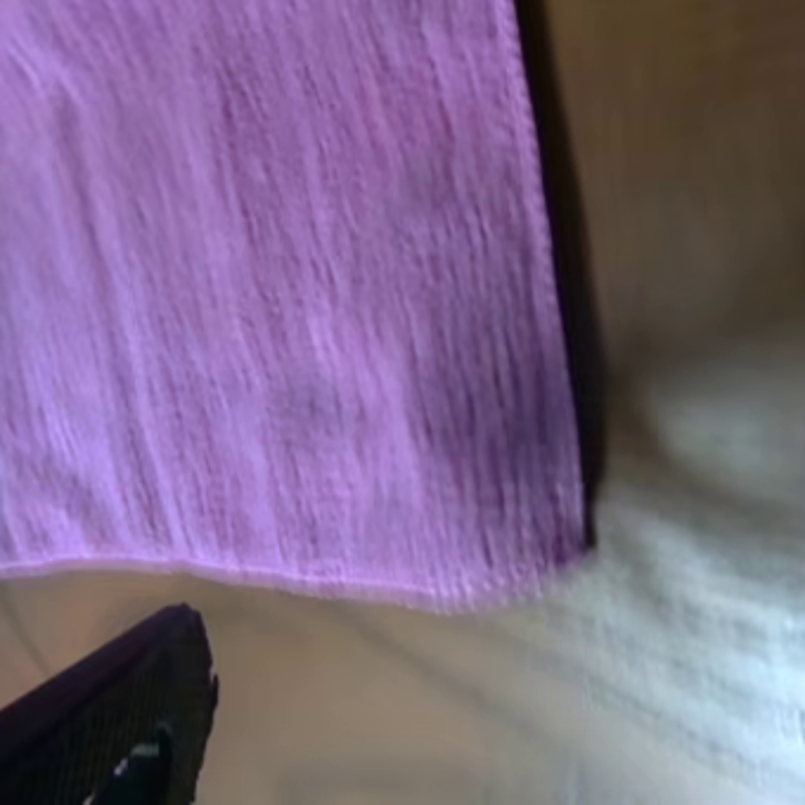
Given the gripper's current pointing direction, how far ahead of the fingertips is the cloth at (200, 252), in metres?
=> 0.091 m
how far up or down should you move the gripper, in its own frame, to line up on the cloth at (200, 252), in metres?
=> Up 0.026 m
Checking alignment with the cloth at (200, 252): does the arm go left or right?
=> Left
